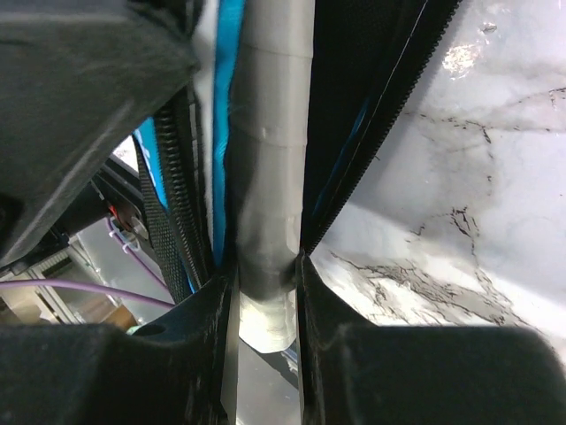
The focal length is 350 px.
need distance the point at (194, 382) to the point at (224, 387)
I need it in cm.
3.2 centimeters.
Tell me how far into the scene the point at (423, 254) sits, measured from the camera. I need it in cm.
15.5 centimeters.
Assess if the point at (305, 35) is at a larger distance from the camera than the point at (537, 226).
Nope.
how far away is the point at (110, 172) from the camera in this shot
I need it in cm.
38.3 centimeters.
distance the point at (305, 35) and the point at (173, 198)
I need it in cm.
5.5 centimeters.
How far from the camera would you say the point at (194, 382) is in cm?
6.2 centimeters.
How far away from the viewer does the point at (224, 387) sit in cm?
9.0 centimeters.
